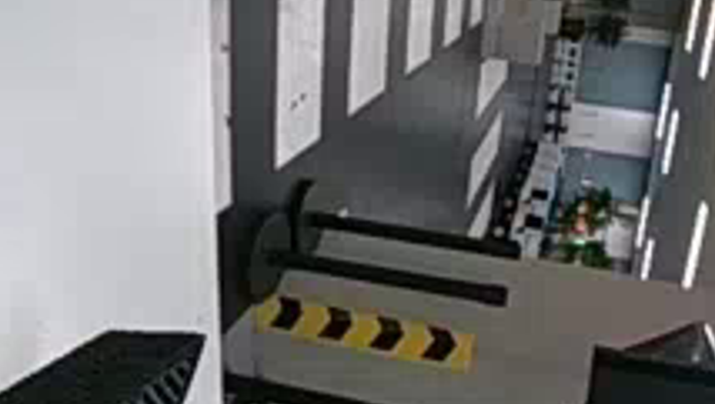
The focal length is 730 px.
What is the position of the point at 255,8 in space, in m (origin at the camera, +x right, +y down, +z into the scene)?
(-0.313, -0.613, 2.308)

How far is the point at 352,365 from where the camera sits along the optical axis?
2.747 metres

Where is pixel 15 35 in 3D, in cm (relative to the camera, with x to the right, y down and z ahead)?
(-19.2, -9.6, 43.6)

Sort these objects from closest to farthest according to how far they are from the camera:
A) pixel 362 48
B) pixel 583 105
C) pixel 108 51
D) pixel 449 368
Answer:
pixel 108 51 < pixel 449 368 < pixel 362 48 < pixel 583 105

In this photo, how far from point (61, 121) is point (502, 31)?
6.478m

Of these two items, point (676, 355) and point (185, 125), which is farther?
point (676, 355)

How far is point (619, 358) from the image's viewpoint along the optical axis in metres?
1.676

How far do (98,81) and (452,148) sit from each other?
5.576 m

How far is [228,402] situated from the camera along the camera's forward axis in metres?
2.598

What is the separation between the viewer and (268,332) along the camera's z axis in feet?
9.232

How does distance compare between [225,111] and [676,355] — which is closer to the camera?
[676,355]

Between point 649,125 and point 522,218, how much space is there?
18.324 feet

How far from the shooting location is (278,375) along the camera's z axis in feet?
9.333

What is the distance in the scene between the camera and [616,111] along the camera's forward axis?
13897mm

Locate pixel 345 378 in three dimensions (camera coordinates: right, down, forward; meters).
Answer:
(-0.030, 0.649, 2.765)

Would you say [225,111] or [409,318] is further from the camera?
[409,318]

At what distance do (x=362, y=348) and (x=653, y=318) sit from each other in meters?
1.138

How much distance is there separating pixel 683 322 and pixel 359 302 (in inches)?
49.62

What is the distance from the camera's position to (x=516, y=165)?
38.565 ft

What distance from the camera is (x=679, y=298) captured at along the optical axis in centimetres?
288.8

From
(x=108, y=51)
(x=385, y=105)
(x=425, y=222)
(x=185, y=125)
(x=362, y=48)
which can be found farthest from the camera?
(x=425, y=222)

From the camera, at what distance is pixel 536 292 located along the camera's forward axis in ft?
9.590

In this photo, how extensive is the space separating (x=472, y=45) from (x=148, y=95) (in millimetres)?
5771
